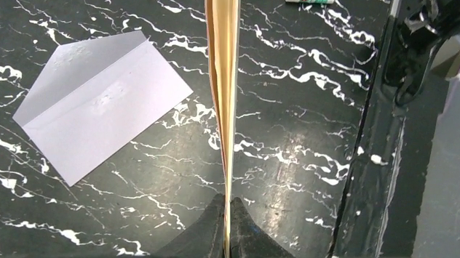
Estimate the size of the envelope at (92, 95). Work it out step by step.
Real size ≈ 21.9 cm
Edges: (35, 143), (153, 46)
Size in pixels = sqrt((153 - 35)^2 + (143 - 46)^2) = 153 px
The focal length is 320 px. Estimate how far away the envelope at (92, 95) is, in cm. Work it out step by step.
Depth = focal length * real size / size in pixels = 320 * 21.9 / 153 = 45.8 cm
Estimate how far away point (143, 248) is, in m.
0.423
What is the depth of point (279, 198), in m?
0.459
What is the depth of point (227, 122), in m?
0.115
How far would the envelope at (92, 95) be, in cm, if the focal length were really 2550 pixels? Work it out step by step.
Depth = focal length * real size / size in pixels = 2550 * 21.9 / 153 = 365.0 cm
